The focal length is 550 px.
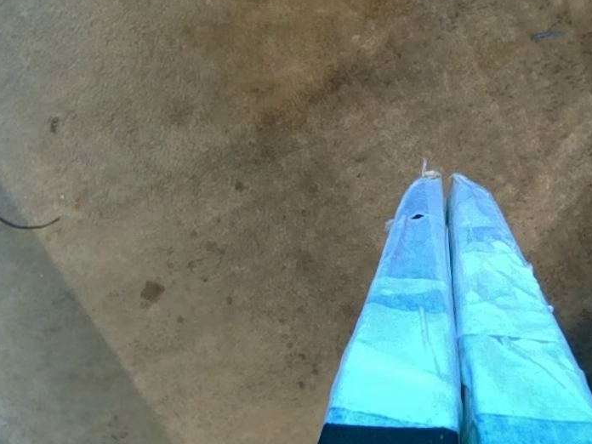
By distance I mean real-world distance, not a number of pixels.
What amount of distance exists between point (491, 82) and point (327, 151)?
15.2cm

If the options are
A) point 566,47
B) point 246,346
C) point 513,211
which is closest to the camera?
point 566,47

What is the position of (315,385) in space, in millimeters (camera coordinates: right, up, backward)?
(21, -160, -541)

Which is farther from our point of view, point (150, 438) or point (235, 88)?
point (150, 438)

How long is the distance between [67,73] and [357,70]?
251mm

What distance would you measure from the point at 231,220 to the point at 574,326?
333 mm

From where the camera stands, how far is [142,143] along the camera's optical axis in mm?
515

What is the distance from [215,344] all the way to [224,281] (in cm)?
6.7

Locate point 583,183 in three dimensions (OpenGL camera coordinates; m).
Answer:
(0.251, 0.034, -0.445)

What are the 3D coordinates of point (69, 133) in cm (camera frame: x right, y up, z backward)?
(-19.6, 7.9, -52.6)

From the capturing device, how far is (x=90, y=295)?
22.16 inches

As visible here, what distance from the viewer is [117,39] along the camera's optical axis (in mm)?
497

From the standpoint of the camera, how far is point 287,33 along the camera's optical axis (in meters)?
0.466

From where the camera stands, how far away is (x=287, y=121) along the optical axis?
0.484 m

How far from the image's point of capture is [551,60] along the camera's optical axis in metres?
0.428

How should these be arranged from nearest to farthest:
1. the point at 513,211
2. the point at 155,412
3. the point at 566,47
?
the point at 566,47 < the point at 513,211 < the point at 155,412

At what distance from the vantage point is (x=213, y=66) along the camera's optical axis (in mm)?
486

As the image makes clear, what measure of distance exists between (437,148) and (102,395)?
41.1 centimetres

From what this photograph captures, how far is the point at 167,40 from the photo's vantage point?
0.488 m

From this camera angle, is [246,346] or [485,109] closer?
[485,109]

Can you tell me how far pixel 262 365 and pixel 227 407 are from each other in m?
0.061

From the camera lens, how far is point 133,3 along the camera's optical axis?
0.486 m

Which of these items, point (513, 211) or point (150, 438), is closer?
point (513, 211)
